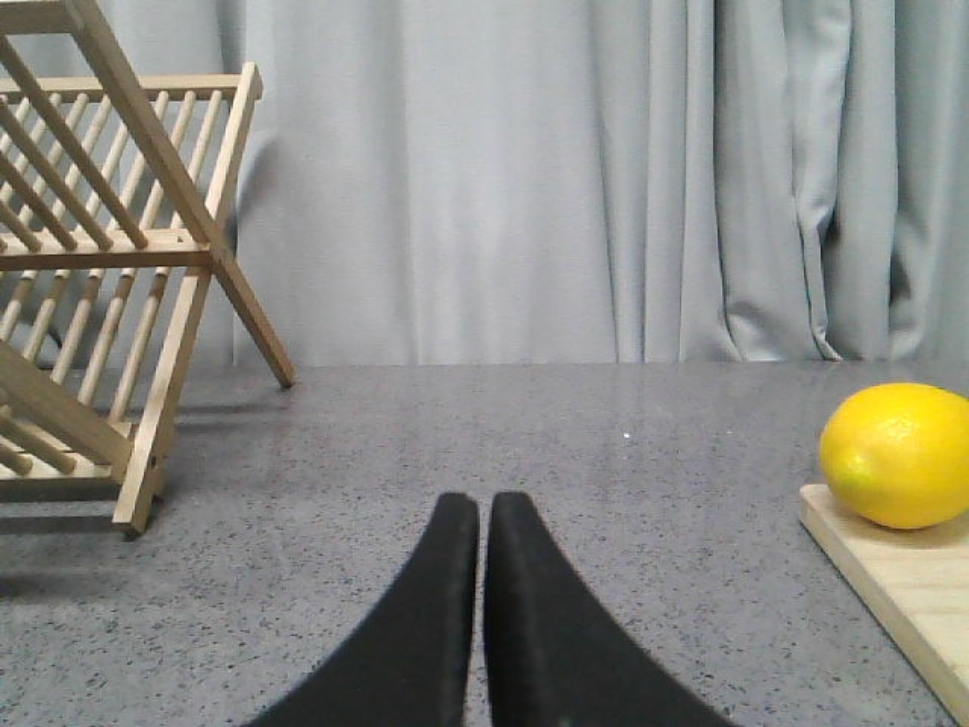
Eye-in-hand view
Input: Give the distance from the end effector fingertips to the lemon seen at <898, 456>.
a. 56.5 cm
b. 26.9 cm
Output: b
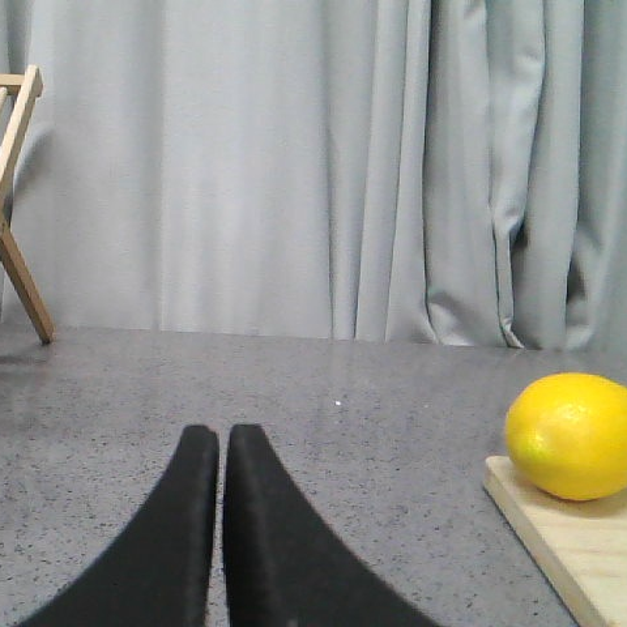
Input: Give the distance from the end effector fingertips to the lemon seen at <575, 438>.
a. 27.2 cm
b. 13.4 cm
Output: a
